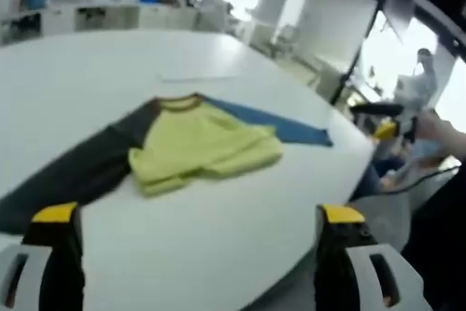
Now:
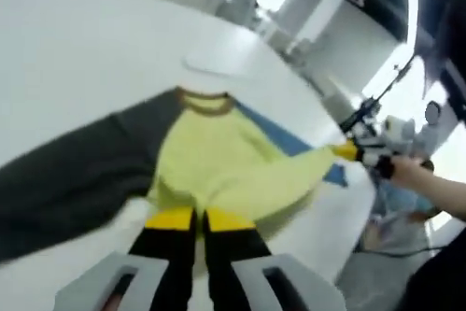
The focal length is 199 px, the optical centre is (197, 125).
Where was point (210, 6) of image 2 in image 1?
[187, 19]
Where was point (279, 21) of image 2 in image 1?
[258, 15]
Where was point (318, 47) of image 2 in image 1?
[302, 28]
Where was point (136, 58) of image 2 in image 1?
[121, 84]
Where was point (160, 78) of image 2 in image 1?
[141, 95]
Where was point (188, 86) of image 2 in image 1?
[163, 95]
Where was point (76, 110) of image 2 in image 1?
[84, 128]
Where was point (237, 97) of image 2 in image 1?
[206, 94]
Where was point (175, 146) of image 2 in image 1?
[155, 136]
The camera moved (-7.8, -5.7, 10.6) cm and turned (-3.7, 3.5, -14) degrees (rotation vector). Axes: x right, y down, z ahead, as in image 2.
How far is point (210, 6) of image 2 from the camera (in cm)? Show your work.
Match in image 1: (187, 19)
Lens distortion: too large to triangulate
Depth by eye ≈ 218.9 cm
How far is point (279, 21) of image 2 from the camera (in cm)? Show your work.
Match in image 1: (258, 15)
Lens distortion: too large to triangulate
Depth by eye ≈ 400.2 cm
